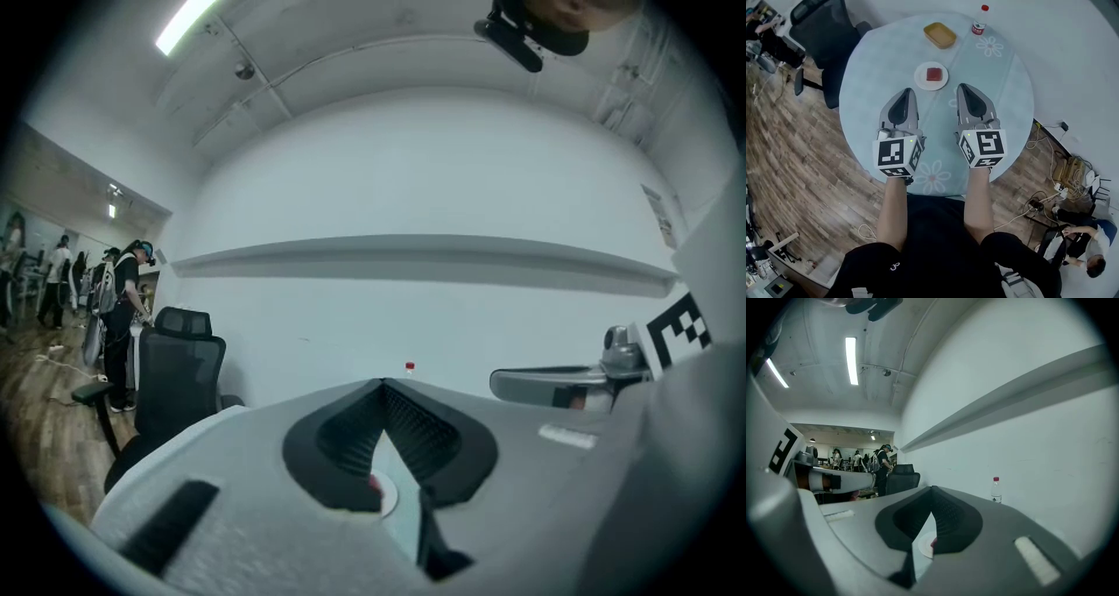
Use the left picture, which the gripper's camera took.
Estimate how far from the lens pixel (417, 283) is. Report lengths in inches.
I'd say 31.8 in.
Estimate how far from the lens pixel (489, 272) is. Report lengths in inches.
I'd say 28.9 in.
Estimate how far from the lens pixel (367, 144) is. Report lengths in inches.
I'd say 34.0 in.
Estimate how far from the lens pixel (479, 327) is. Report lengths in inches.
I'd say 27.7 in.
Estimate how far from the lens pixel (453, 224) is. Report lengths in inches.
I'd say 25.9 in.
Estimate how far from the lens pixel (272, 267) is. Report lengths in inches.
I'd say 40.9 in.
